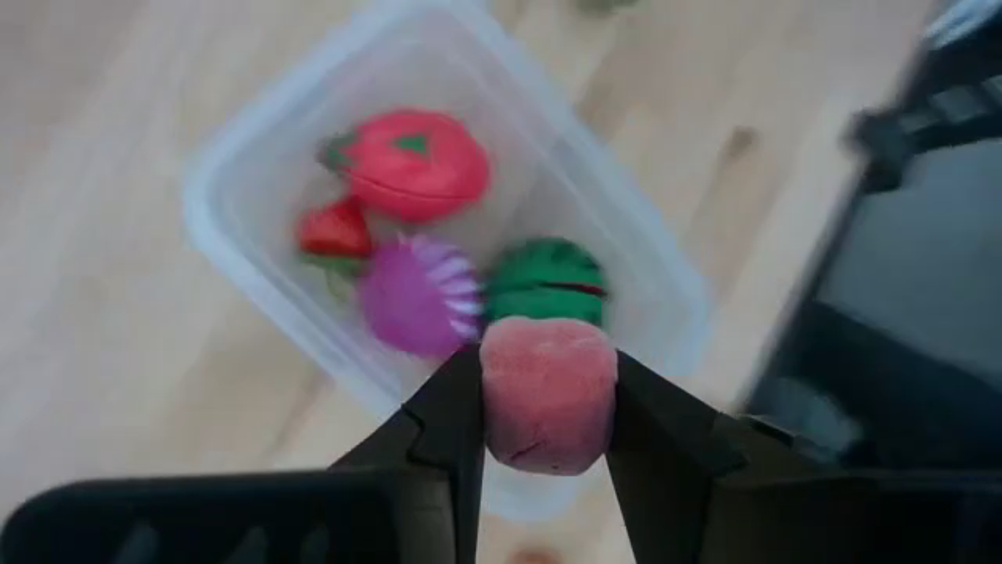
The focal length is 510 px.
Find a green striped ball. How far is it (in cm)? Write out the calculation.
Position in the image: (545, 281)
Opposite edges: (484, 281), (606, 283)
Apparent size = √((606 − 484)² + (283 − 281)²) = 122 px
Actual size ≈ 5.6 cm
Distance from the camera = focal length × actual size / apparent size = 510 × 5.6 / 122 = 23.4 cm
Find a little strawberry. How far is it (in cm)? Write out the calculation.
Position in the image: (335, 232)
Opposite edges: (298, 228), (368, 228)
Apparent size = 368 − 298 = 70 px
Actual size ≈ 3.3 cm
Distance from the camera = focal length × actual size / apparent size = 510 × 3.3 / 70 = 24.0 cm
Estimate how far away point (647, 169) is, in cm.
29.3
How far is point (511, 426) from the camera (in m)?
0.091
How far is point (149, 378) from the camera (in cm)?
22.8
